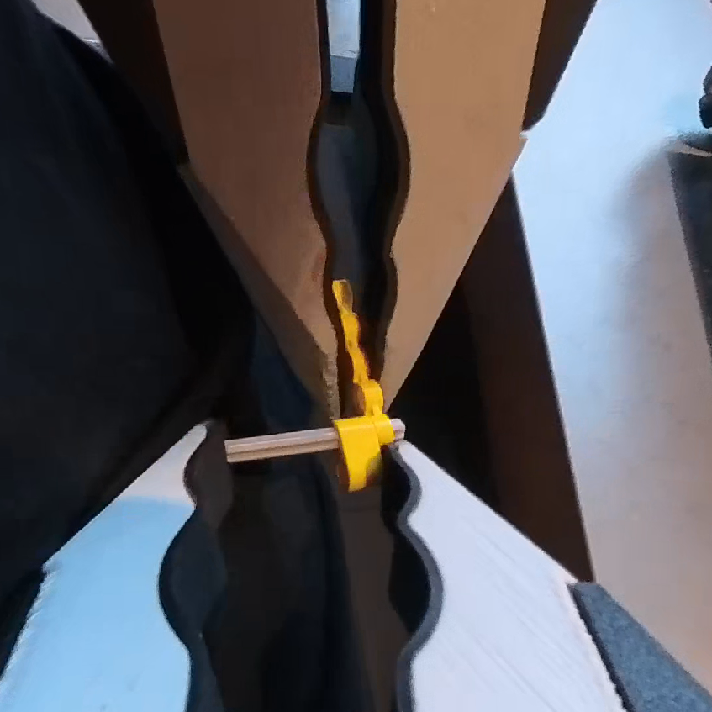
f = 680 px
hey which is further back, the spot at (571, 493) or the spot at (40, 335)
spot at (571, 493)
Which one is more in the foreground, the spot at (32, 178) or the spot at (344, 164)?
spot at (32, 178)
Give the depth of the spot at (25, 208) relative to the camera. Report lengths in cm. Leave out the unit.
10.8
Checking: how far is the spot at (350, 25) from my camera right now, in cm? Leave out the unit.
25.0
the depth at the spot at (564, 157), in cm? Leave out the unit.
19.3
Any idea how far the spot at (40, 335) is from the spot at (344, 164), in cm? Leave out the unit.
11.9
